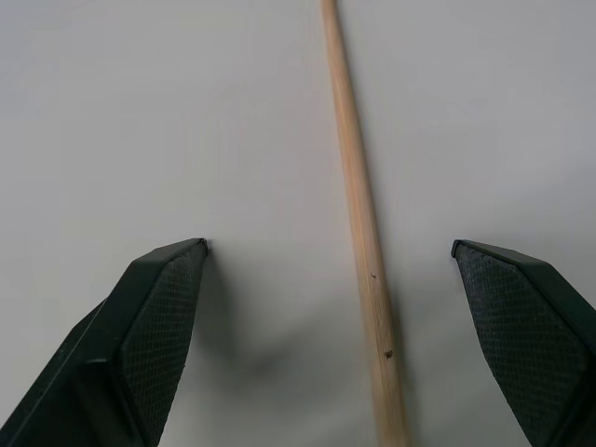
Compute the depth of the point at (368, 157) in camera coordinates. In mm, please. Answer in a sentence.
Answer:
I'd estimate 110 mm.
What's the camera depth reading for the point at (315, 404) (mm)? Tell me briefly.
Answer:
92 mm.
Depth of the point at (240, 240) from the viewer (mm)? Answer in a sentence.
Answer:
Its depth is about 103 mm.
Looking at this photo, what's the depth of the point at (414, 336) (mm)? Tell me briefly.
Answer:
Somewhere near 95 mm.
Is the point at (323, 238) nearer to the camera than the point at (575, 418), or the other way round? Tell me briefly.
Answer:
the point at (575, 418)
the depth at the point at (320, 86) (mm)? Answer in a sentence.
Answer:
The depth is 118 mm.
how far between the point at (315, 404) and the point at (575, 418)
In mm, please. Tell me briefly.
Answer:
roughly 54 mm
